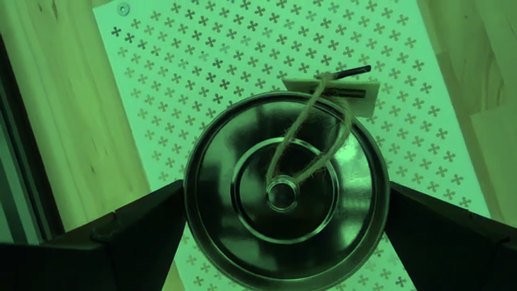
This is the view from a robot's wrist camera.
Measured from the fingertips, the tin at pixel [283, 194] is 0.024 metres away.
